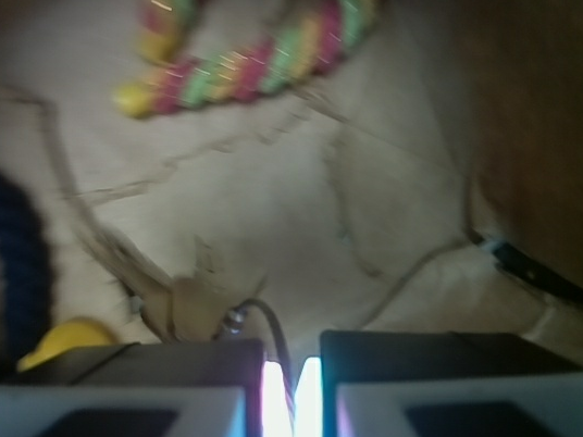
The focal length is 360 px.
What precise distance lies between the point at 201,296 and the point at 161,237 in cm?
3.2

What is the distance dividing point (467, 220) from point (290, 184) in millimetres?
87

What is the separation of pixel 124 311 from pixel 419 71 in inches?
6.74

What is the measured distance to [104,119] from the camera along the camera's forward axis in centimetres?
14.3

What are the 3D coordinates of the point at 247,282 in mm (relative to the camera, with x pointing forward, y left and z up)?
(165, 20, -29)

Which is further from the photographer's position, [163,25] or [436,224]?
[436,224]

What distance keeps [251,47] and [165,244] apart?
0.09 metres

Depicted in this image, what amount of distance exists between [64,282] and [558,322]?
7.71 inches

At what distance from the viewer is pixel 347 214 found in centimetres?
17.0

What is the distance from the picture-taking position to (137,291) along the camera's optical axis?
15.4cm

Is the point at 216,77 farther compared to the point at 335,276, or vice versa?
the point at 335,276

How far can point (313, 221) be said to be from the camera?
0.17 metres

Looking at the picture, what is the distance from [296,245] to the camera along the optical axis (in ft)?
0.55

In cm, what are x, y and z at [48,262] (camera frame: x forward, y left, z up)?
(14.1, 10.0, -1.8)

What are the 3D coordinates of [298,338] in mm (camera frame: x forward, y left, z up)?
(173, -4, -59)

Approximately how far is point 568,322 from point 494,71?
102 millimetres

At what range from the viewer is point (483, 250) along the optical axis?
0.16 m

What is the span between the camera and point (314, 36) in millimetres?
139

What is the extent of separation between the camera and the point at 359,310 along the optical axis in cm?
17.6

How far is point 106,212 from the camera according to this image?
0.485ft

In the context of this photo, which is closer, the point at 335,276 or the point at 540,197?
the point at 540,197
